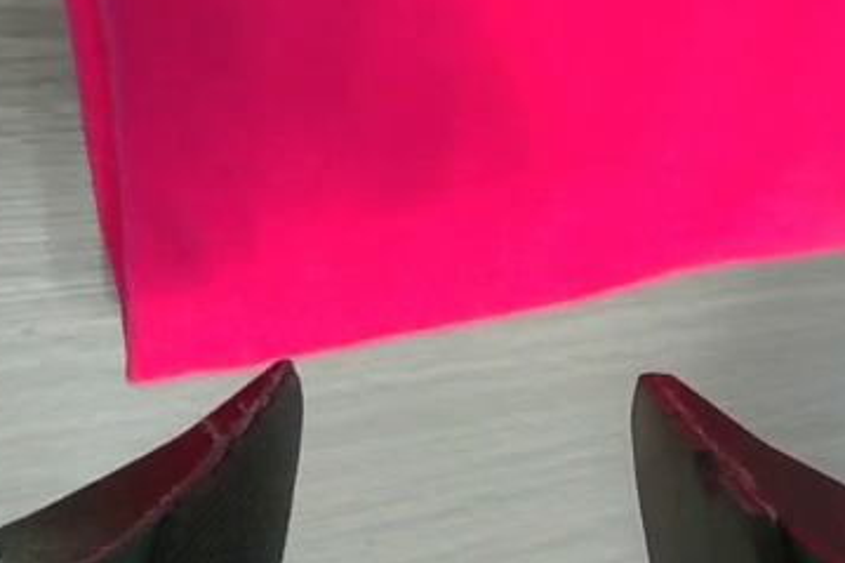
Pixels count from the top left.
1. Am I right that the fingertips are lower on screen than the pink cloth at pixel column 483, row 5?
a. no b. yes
b
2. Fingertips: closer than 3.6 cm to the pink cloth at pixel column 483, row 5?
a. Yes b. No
b
